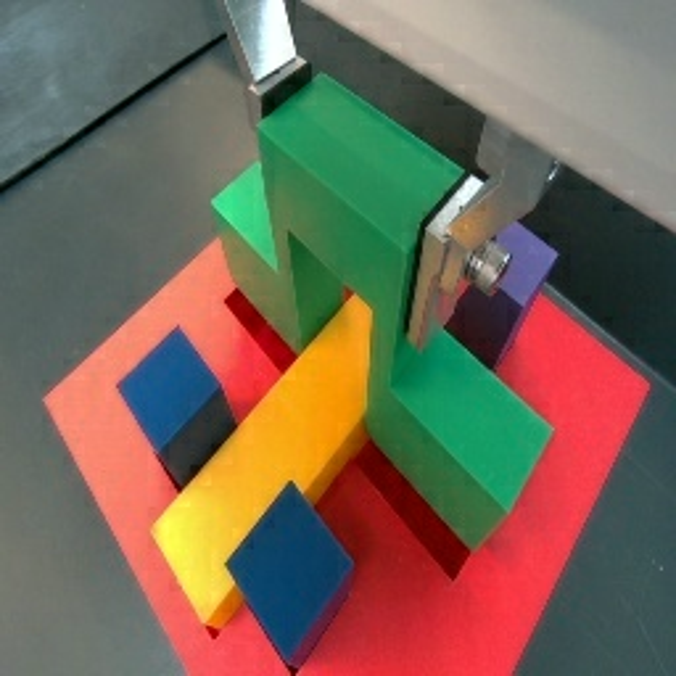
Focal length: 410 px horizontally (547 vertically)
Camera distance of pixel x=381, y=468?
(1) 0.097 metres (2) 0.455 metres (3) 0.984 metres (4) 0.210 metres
(4)
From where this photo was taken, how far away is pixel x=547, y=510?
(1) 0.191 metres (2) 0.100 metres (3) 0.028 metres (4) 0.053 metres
(1)
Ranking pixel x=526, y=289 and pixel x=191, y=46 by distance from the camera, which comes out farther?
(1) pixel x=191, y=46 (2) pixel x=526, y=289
(1)
